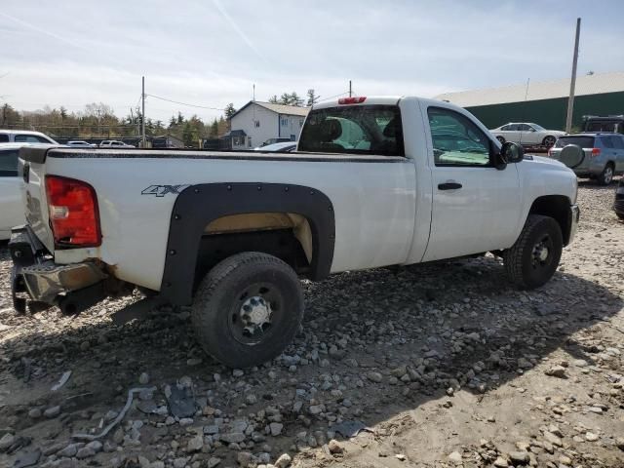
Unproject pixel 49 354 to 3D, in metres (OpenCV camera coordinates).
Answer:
(-1.96, 0.90, 3.54)

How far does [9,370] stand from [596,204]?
1297cm

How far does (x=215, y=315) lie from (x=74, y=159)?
1250 mm

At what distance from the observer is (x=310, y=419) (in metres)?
2.87

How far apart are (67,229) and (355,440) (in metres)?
2.00

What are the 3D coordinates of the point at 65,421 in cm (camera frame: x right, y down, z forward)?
(-142, 108, 274)

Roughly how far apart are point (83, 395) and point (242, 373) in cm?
101

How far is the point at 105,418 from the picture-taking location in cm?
278

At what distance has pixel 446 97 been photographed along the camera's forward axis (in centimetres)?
4916

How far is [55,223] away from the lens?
2.64m

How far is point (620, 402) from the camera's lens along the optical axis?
3160 millimetres

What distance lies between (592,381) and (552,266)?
7.42 feet

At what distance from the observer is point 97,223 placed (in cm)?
264

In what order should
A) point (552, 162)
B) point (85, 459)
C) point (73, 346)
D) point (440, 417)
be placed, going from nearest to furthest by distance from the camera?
point (85, 459) → point (440, 417) → point (73, 346) → point (552, 162)

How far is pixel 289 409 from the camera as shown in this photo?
9.70ft

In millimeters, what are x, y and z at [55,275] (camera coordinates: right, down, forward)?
(-1438, 232, 2658)

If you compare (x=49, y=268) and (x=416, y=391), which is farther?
(x=416, y=391)

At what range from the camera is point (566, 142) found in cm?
1602

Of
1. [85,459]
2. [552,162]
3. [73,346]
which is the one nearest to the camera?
[85,459]

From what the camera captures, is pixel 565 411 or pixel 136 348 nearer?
pixel 565 411

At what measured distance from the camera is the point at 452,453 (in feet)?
8.51

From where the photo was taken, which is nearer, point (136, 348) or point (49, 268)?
point (49, 268)

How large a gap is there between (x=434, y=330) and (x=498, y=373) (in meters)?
0.81
